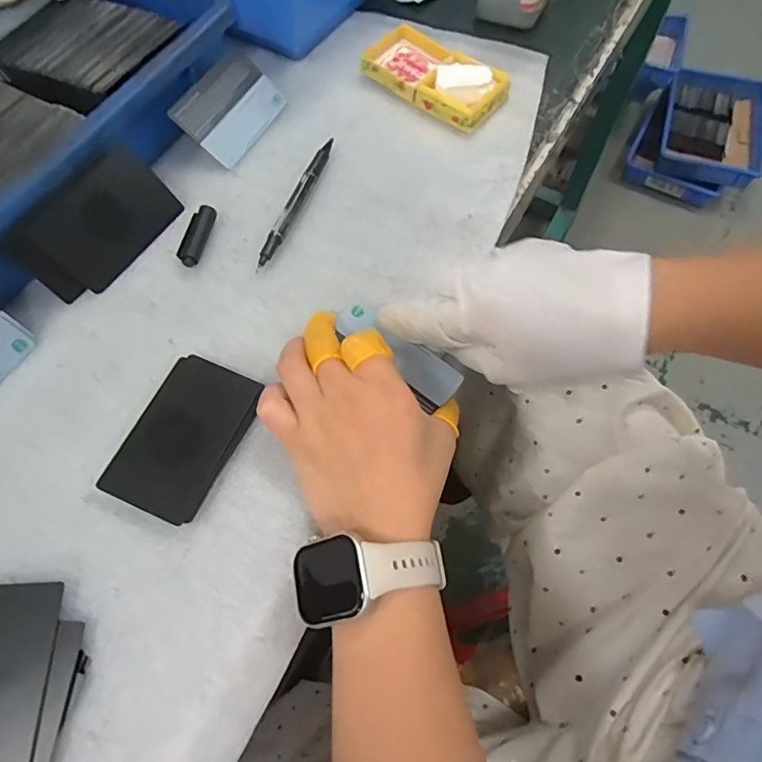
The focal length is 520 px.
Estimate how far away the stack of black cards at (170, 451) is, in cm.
29.1
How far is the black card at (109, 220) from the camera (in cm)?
33.1
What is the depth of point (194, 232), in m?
0.343
